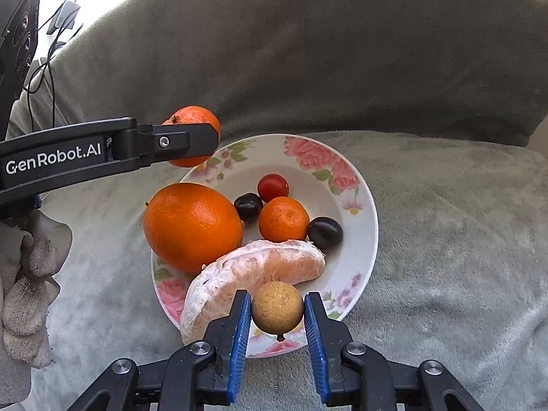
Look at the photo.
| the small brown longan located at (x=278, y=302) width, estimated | 2.5 cm |
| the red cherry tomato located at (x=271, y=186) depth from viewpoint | 20.4 cm |
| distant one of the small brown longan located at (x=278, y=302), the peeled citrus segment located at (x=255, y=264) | the peeled citrus segment |
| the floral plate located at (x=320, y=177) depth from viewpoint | 19.9 cm |
